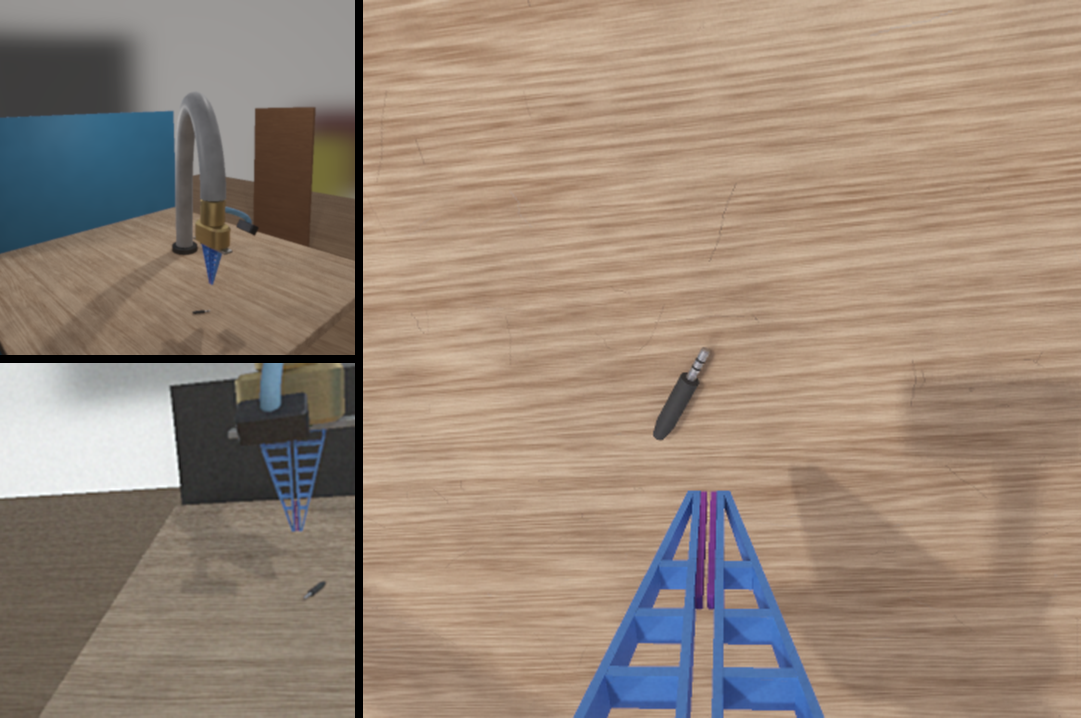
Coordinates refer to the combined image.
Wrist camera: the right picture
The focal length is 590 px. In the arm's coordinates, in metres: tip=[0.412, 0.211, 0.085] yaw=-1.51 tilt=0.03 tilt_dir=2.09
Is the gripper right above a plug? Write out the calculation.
Plug: at (679, 397)
Spot straight below the gripper: (721, 345)
Gap right in the picture ≈ -0.015 m
Gap up in the picture ≈ -0.018 m
Picture right, in the arm's axes = (cos(yaw), sin(yaw)) = (cos(-1.51), sin(-1.51)) = (0.061, -0.998)
Picture up, in the arm's axes = (-sin(yaw), cos(yaw)) = (0.998, 0.061)
Move = gap right × picture right + gap up × picture up = -0.015 × (0.061, -0.998) + (-0.018) × (0.998, 0.061) = (-0.019, 0.014) m
Goal = tip + move = (0.412, 0.211) + (-0.019, 0.014) = (0.393, 0.225) m
Distance to move = √((-0.019)² + 0.014²) = 0.024 m
Lined up (within 0.02 m)? 0.024 ≥ 0.02, so no
